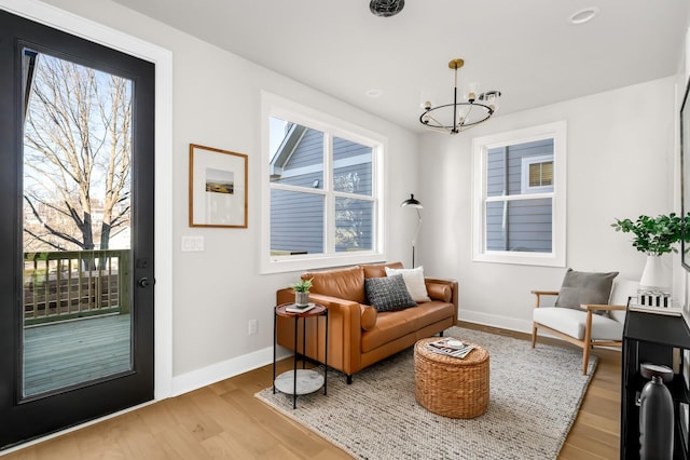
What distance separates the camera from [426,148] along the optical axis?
16.9ft

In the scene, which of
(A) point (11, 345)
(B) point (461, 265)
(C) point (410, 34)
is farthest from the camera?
(B) point (461, 265)

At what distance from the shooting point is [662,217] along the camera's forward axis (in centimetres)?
272

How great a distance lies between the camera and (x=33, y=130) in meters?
2.04

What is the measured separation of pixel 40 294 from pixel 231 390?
4.63 feet

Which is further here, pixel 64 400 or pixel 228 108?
pixel 228 108

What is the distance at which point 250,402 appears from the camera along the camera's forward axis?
2482 millimetres

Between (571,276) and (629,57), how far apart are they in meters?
2.07

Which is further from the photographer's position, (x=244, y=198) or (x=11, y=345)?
(x=244, y=198)

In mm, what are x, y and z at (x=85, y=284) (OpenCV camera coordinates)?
(-1659, 348, 2205)

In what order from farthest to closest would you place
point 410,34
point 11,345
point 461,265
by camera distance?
point 461,265 → point 410,34 → point 11,345

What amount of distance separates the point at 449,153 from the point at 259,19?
3.23m

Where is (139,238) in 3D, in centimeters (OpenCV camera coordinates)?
(-145, 6, 243)

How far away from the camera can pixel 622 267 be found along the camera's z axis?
3.57 m

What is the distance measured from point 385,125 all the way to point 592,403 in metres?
3.63

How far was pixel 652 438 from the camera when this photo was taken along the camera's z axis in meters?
1.51

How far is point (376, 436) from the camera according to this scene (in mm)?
2061

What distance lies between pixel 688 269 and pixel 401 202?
330 centimetres

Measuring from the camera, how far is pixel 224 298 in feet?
9.57

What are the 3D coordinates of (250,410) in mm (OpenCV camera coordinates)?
(-647, 1238, 2363)

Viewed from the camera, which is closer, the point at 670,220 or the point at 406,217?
the point at 670,220

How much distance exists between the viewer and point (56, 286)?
2111 mm

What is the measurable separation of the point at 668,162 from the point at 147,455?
482 centimetres
